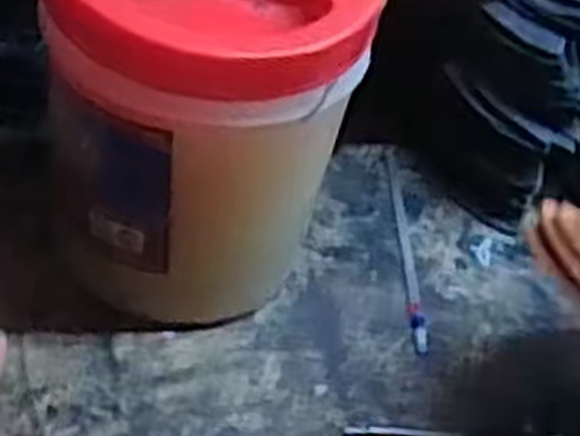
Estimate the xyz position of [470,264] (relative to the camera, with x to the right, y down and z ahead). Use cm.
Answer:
(8.0, 2.1, 50.7)

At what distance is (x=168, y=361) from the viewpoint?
1.421 ft

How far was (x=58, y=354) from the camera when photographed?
426mm

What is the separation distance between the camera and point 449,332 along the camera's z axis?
474 millimetres

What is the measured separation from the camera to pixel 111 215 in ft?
1.355

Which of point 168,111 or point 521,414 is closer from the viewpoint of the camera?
point 168,111

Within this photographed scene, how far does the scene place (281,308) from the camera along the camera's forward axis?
1.537 ft

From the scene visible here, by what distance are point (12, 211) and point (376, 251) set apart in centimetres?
16.1

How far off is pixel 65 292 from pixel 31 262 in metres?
0.021

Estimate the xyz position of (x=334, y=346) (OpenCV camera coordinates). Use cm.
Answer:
(1.8, 5.2, 45.5)

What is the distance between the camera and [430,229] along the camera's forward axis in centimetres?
52.3

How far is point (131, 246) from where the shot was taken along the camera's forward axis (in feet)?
1.365

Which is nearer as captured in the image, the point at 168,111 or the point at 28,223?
the point at 168,111

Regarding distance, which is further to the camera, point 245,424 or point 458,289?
point 458,289

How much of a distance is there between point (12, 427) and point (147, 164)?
0.107 meters

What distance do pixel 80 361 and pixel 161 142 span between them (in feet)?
0.331

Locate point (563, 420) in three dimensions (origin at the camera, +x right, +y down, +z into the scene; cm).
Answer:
(10.5, 7.8, 44.5)

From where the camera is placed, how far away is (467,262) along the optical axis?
0.508 metres

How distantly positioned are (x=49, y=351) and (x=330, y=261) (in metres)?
0.133

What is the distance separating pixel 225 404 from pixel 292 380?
3.0 centimetres

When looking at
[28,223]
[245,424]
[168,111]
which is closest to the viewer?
[168,111]

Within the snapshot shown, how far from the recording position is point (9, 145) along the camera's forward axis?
0.504 metres

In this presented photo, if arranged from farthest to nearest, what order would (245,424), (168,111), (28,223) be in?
(28,223) > (245,424) > (168,111)
